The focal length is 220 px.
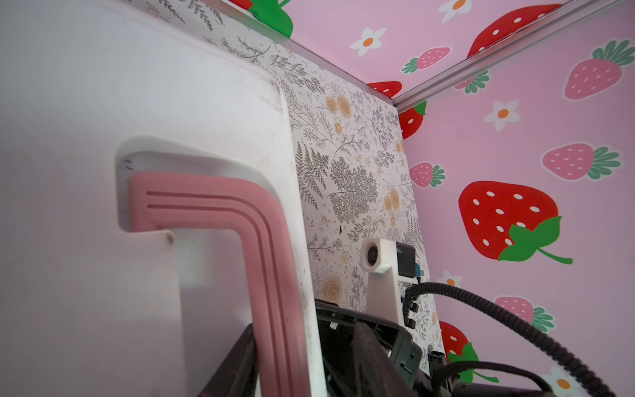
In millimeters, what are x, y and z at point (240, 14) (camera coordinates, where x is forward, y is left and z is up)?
(286, 87, 234)

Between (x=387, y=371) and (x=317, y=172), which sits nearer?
(x=387, y=371)

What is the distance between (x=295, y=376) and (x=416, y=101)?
2.291 ft

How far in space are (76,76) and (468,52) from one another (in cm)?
67.0

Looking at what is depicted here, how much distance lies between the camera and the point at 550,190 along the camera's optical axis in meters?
0.46

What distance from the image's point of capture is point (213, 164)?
9.4cm

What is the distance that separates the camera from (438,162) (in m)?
0.60

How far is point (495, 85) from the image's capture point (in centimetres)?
50.8

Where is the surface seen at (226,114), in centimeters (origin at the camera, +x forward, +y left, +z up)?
(10.2, 3.8, 4.0)

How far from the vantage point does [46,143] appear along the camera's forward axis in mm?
61

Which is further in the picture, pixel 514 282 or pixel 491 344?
pixel 491 344

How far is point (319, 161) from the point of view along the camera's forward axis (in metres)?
0.34

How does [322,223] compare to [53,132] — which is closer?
[53,132]

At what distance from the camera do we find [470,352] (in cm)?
57.4

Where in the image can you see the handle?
[268, 257]

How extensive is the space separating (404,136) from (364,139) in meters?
0.28

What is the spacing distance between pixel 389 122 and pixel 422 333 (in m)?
0.46

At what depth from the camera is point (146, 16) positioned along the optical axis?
89 millimetres
